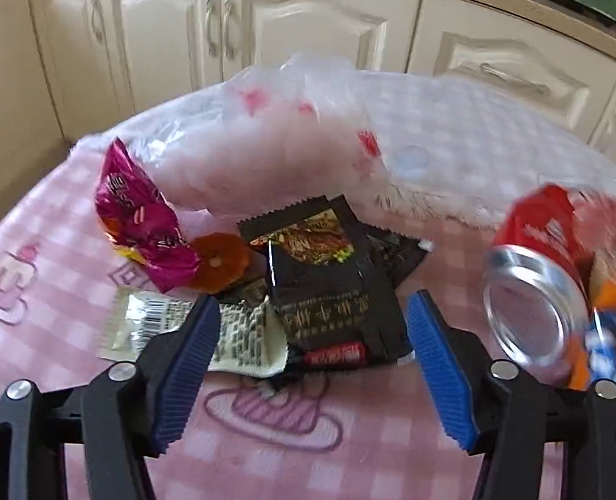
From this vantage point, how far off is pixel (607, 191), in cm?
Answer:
24.4
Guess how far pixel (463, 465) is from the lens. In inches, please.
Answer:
5.0
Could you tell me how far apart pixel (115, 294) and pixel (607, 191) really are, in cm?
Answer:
36.5
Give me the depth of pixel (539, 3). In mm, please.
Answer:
434
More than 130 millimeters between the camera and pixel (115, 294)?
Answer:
yes
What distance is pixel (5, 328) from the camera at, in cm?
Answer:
14.1
